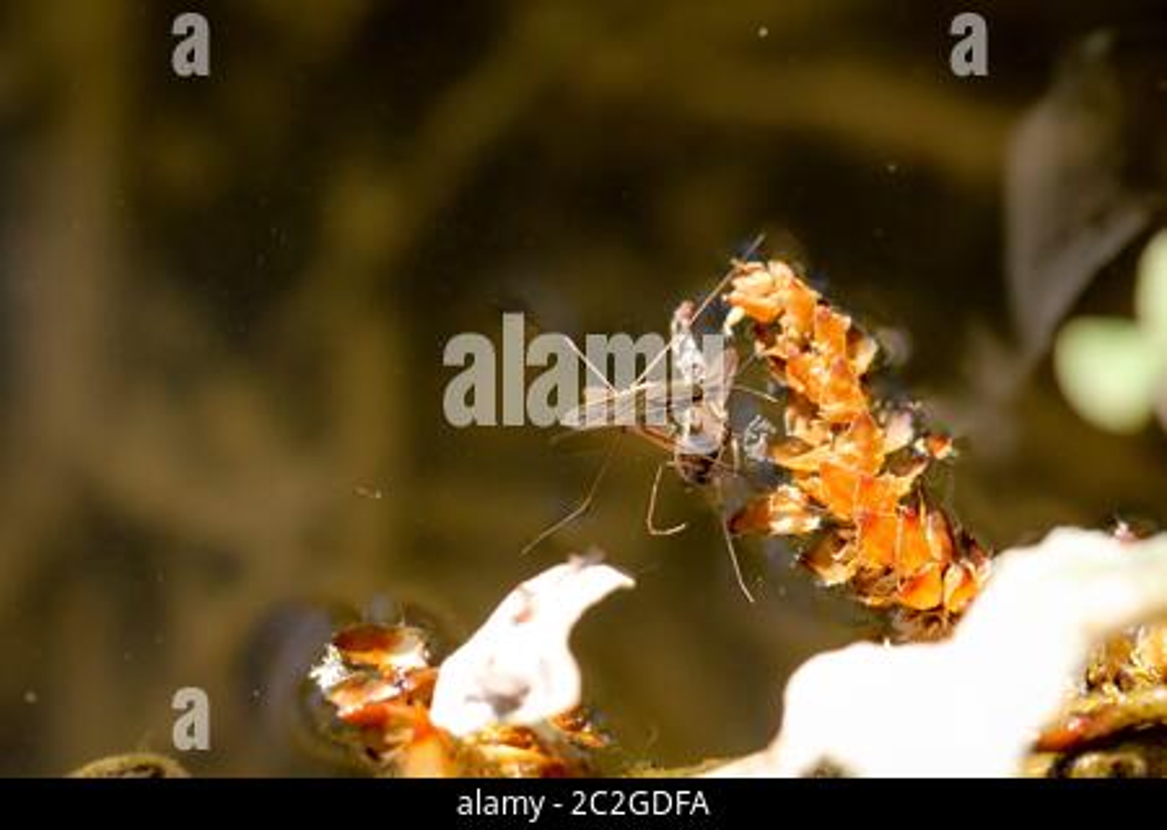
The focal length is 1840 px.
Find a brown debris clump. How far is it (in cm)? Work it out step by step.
Location: (408, 732)
Edge pixels: (315, 670), (592, 774)
Size in the image = √((592 − 315)² + (774 − 670)²) = 296 px
Physical size ≈ 1.9 cm
Depth = focal length × physical size / size in the image = 1840 × 1.9 / 296 = 11.8 cm
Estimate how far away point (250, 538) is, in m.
0.135
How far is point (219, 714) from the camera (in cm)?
13.4
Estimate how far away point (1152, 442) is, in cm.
13.3
